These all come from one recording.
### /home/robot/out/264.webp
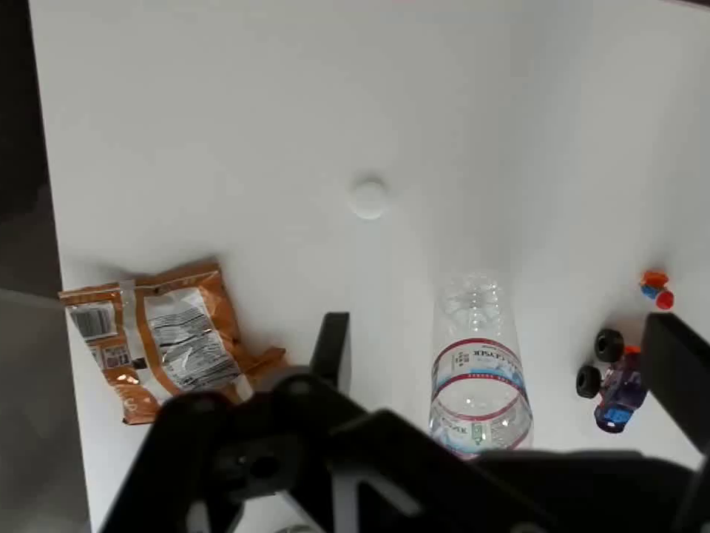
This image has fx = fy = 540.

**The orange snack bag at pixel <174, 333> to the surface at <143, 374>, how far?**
0.047 m

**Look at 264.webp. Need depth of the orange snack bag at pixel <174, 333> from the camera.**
0.457 m

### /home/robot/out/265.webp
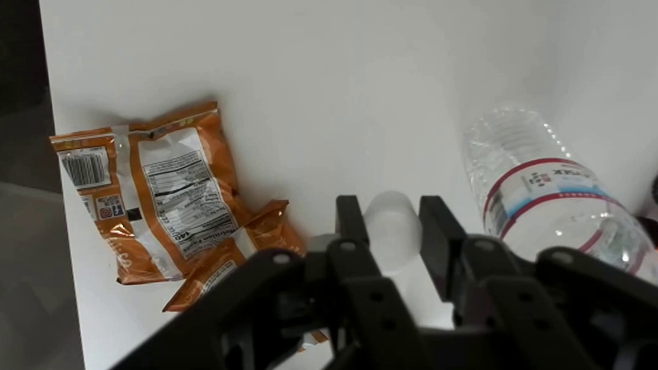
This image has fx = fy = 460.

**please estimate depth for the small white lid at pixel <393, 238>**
0.168 m

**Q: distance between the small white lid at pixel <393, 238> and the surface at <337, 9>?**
0.193 m

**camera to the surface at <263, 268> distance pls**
0.115 m

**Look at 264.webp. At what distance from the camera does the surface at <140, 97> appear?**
0.405 m

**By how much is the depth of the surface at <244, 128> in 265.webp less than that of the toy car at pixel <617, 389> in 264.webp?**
0.066 m

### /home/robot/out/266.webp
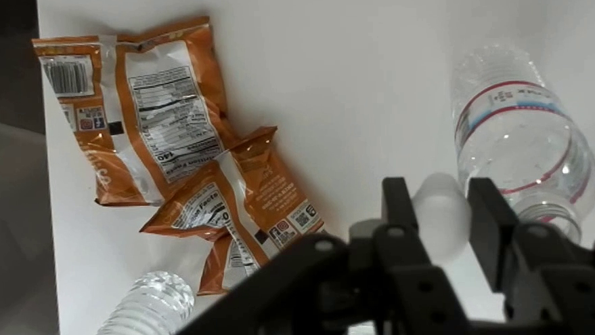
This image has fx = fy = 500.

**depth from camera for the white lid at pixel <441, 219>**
0.164 m

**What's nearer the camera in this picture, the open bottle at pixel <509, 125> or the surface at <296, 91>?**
the open bottle at pixel <509, 125>

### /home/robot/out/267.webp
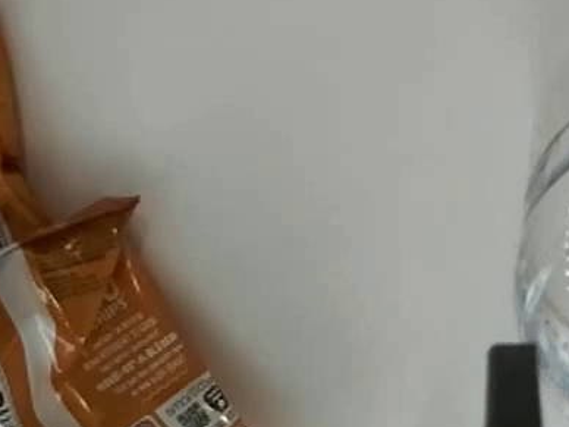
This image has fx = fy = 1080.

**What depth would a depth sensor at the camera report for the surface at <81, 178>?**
0.392 m

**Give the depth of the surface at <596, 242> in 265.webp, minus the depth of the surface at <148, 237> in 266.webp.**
-0.301 m

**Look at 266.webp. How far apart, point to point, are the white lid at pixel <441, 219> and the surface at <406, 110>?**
0.218 m

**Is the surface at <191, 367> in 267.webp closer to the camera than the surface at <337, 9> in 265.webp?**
no

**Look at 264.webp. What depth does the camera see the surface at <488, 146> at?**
0.380 m

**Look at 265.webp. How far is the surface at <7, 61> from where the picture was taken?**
0.727 m

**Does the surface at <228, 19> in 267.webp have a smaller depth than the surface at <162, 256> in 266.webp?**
yes

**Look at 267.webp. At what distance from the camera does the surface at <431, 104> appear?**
0.352 m

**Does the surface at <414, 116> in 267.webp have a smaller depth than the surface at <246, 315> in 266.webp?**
no

